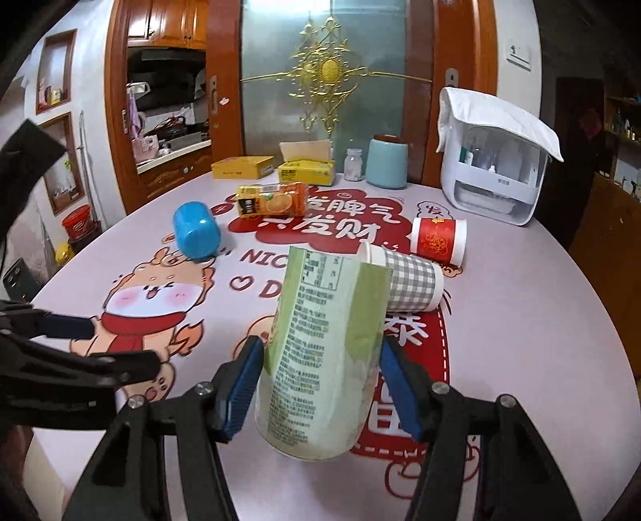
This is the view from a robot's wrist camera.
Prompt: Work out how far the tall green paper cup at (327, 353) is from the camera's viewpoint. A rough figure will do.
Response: That's 10 centimetres.

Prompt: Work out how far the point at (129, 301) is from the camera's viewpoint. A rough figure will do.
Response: That's 26 centimetres.

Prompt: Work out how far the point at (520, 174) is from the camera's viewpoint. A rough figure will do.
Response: That's 40 centimetres.

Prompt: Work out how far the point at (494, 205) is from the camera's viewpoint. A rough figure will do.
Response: That's 47 centimetres.

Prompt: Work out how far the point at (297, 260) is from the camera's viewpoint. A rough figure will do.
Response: That's 10 centimetres.

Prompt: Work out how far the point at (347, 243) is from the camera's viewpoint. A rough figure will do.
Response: That's 37 centimetres.

